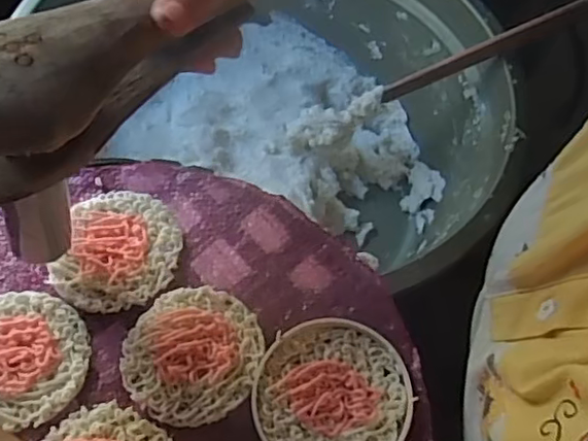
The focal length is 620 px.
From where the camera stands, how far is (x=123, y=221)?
38.7 cm

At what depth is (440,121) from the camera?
60.8 centimetres

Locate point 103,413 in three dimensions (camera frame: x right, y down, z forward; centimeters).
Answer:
(-10.4, 10.5, 33.5)

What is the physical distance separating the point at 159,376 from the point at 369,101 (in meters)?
0.321

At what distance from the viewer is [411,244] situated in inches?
23.92

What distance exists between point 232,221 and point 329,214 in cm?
22.3

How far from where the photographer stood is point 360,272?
1.260 feet

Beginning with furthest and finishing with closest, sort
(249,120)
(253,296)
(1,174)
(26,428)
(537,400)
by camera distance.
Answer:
(249,120) → (253,296) → (26,428) → (537,400) → (1,174)

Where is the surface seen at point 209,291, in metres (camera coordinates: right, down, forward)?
(-0.051, 0.043, 0.375)

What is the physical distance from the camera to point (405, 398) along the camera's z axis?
0.349 metres

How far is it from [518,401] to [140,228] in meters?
0.233

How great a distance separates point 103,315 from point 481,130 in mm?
343

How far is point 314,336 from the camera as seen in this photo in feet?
1.201

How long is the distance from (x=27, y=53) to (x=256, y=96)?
0.384 m

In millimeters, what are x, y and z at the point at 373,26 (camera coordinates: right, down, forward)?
(80, -198, 641)

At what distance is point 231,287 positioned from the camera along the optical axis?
0.383 meters

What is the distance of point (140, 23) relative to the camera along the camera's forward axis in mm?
277

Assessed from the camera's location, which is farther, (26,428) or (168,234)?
(168,234)

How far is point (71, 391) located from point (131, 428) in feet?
0.130

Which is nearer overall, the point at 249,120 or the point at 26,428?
the point at 26,428

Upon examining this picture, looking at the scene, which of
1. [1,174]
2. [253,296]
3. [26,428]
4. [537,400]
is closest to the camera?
[1,174]

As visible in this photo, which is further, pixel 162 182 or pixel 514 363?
pixel 162 182

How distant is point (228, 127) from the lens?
59.7cm
